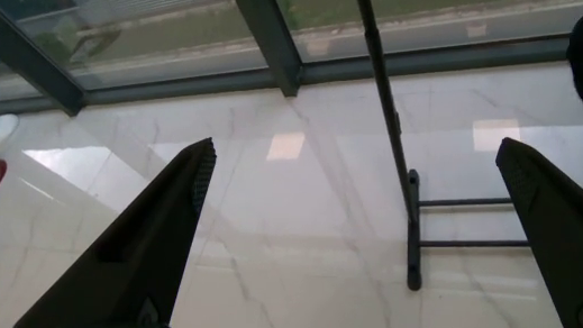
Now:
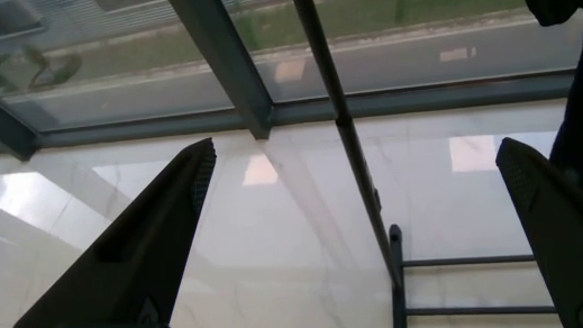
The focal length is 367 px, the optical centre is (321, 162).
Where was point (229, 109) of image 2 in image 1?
[263, 69]
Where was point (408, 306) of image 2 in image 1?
[422, 238]
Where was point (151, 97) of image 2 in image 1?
[189, 56]
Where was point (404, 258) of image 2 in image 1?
[421, 199]
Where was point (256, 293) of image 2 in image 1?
[283, 227]
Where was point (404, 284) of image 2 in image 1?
[420, 221]
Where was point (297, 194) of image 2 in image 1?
[322, 144]
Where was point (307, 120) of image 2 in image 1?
[333, 80]
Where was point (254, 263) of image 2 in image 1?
[282, 202]
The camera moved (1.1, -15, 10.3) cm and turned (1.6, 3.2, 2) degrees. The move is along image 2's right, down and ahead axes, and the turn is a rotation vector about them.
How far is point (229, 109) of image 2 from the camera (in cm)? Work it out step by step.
Match in image 1: (263, 69)
Lens distortion: small
With the camera's turn undone = (263, 69) rotated by (-1.6, -3.2, -2) degrees = (239, 81)
Disparity in y = 81 − 109 = -28 px
Pixels from centre = 81 − 162 = -81 px
Depth = (focal length × move down − pixels from centre × move ahead) / disparity = (367 × (-15) − (-81) × 10.3) / (-28) = (-5505 − (-834.3)) / (-28) = -4670.7 / (-28) = 166.8 cm
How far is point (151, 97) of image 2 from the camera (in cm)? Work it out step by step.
Match in image 1: (189, 56)
Lens distortion: small
With the camera's turn undone = (189, 56) rotated by (-1.6, -3.2, -2) degrees = (163, 70)
Disparity in y = 70 − 97 = -27 px
Pixels from centre = 70 − 162 = -92 px
Depth = (focal length × move down − pixels from centre × move ahead) / disparity = (367 × (-15) − (-92) × 10.3) / (-27) = (-5505 − (-947.6)) / (-27) = -4557.4 / (-27) = 168.8 cm
